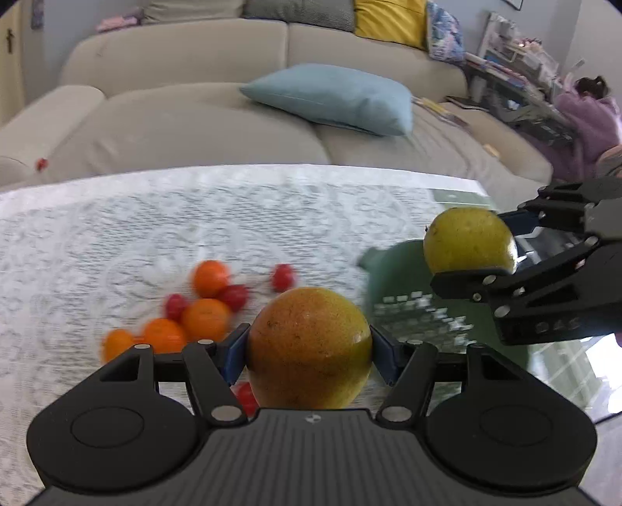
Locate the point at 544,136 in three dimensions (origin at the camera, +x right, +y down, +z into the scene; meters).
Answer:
(1.243, -0.660, 1.073)

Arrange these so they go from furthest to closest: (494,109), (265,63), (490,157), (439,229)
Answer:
1. (494,109)
2. (265,63)
3. (490,157)
4. (439,229)

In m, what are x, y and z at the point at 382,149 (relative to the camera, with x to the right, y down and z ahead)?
(0.172, -0.271, 0.664)

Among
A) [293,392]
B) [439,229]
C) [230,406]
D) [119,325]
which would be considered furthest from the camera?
[119,325]

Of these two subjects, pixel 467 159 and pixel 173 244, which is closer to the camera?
pixel 173 244

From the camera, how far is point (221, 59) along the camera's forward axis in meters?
0.889

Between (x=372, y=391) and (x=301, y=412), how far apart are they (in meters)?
0.230

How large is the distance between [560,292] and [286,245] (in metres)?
0.329

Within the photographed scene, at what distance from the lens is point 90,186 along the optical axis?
402 mm

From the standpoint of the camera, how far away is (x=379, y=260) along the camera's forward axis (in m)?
0.268

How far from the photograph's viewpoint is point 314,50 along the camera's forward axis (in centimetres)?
97.4

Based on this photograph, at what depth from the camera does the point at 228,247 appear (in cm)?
36.2

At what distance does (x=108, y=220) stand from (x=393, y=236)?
1.444 feet

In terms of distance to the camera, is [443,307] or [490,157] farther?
[490,157]

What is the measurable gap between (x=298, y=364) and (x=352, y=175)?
0.484 metres

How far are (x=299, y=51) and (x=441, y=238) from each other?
45.86 inches

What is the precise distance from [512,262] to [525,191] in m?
0.988

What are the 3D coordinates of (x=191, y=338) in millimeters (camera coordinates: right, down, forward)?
(-113, 73, 246)

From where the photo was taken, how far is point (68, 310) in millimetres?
248

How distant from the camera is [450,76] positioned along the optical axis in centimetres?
115.7

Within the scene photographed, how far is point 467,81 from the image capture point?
1.235m

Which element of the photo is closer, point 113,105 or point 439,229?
point 439,229

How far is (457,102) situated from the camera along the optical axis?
1.162 m
